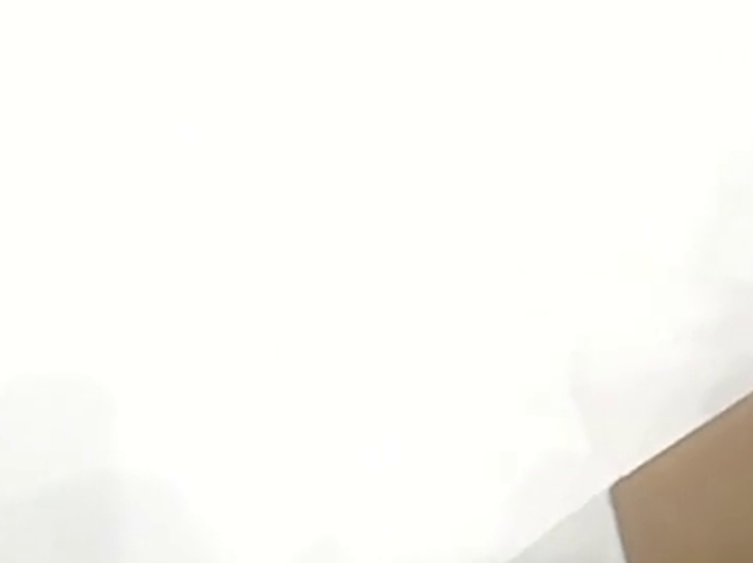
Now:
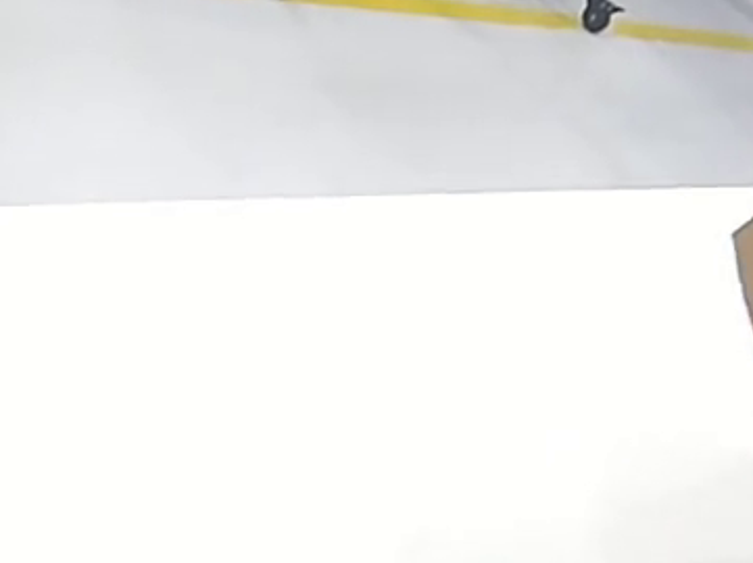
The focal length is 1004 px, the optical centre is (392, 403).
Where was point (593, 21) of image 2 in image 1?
out of view
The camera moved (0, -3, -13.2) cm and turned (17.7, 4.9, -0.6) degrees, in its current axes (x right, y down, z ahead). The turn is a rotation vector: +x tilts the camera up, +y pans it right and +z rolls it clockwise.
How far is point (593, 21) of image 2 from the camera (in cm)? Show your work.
Same point in image 1: out of view, so can't triangulate
Estimated depth: about 260.4 cm
